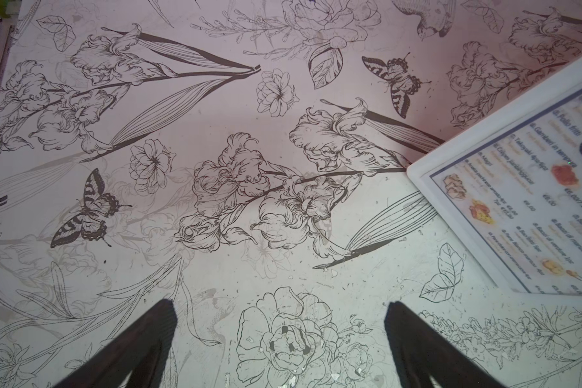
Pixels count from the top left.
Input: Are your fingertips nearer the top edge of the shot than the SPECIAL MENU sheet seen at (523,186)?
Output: No.
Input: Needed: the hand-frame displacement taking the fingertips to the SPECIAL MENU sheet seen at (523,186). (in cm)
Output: The move is 19.9 centimetres right, 1.0 centimetres up and 9.8 centimetres forward.
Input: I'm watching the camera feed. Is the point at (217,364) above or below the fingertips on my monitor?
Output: In the image, the point at (217,364) is below the fingertips.
